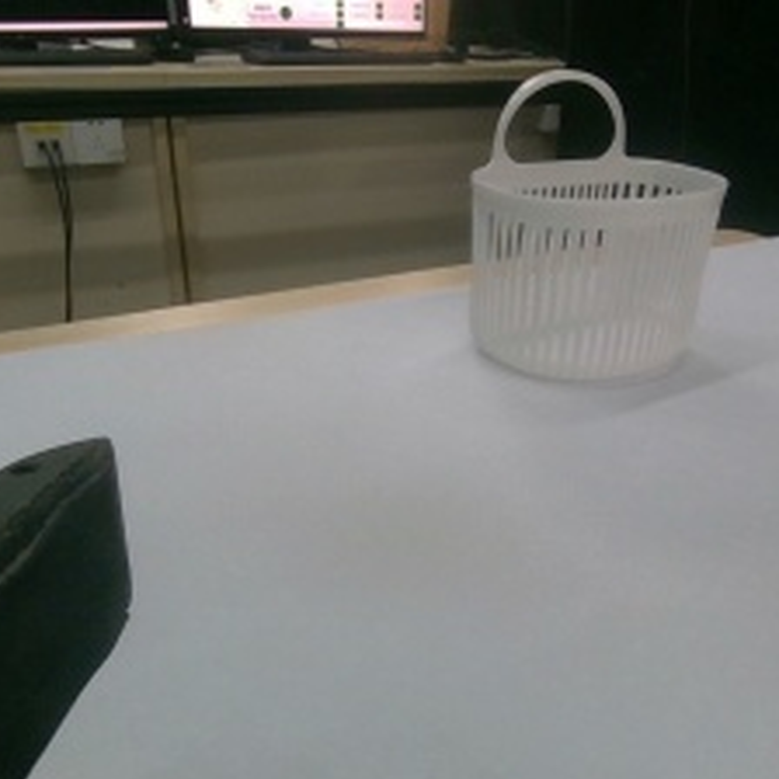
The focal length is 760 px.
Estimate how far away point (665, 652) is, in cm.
22.9
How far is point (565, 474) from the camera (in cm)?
31.3
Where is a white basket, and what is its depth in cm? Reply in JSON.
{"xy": [596, 227], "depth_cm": 34.2}
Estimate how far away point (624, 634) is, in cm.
23.4
